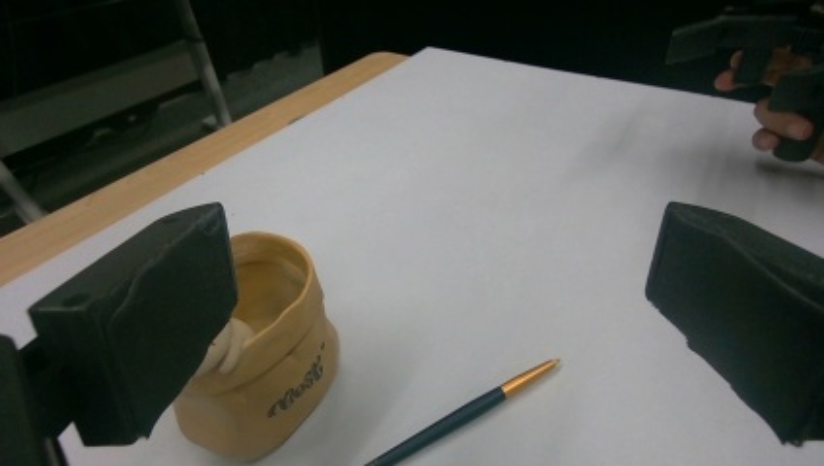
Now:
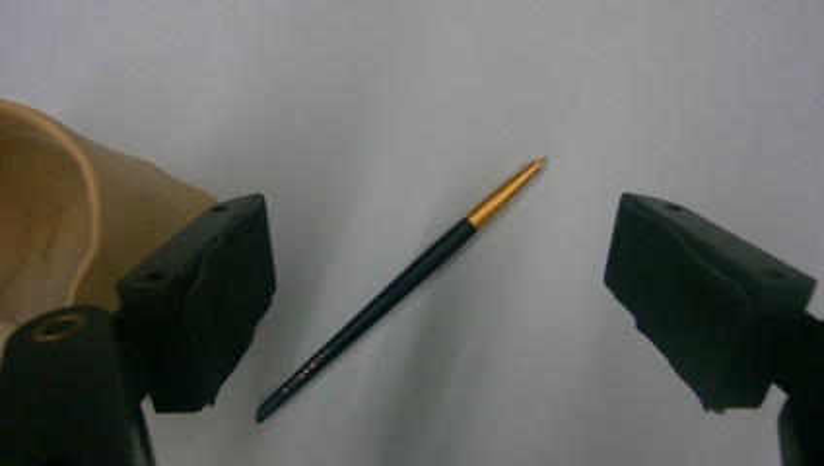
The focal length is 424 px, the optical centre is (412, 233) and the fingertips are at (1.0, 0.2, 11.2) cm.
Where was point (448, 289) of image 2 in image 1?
[481, 439]
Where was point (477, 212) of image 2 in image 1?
[507, 384]
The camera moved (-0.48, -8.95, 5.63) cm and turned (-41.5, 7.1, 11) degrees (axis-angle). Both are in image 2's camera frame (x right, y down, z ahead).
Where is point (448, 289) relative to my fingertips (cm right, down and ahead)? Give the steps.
Match in image 1: (481, 439)
Lens distortion: small
With the camera's turn undone = (481, 439) rotated by (41.5, -7.1, -11) degrees = (429, 105)
Disparity in y = 105 - 289 = -184 px
Pixels from centre = 105 - 233 = -128 px
Depth = (focal length * move down - pixels from centre * move ahead) / disparity = (424 * (-8.95) - (-128) * 5.63) / (-184) = (-3794.8 - (-720.64)) / (-184) = -3074.16 / (-184) = 16.7 cm
Right of the camera = (x - centre x) * depth / focal length = (448 - 412) * 16.7 / 424 = 1.4 cm
Down from the camera = (y - centre y) * depth / focal length = (289 - 233) * 16.7 / 424 = 2.2 cm
Offset = (right, down, depth) - fingertips = (1.4, 2.2, 16.7) - (1.0, 0.2, 11.2) = (0.4, 2.0, 5.5) cm
Between the fingers? no
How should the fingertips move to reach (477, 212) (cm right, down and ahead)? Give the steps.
Match in image 1: (507, 384)
Lens distortion: small
With the camera's turn undone = (507, 384) rotated by (41.5, -7.1, -11) degrees = (449, 48)
Disparity in y = 48 - 212 = -164 px
Pixels from centre = 48 - 233 = -185 px
Depth = (focal length * move down - pixels from centre * move ahead) / disparity = (424 * (-8.95) - (-185) * 5.63) / (-164) = (-3794.8 - (-1041.55)) / (-164) = -2753.25 / (-164) = 16.8 cm
Right of the camera = (x - centre x) * depth / focal length = (477 - 412) * 16.8 / 424 = 2.6 cm
Down from the camera = (y - centre y) * depth / focal length = (212 - 233) * 16.8 / 424 = -0.8 cm
Offset = (right, down, depth) - fingertips = (2.6, -0.8, 16.8) - (1.0, 0.2, 11.2) = (1.6, -1.0, 5.6) cm
Between the fingers? no
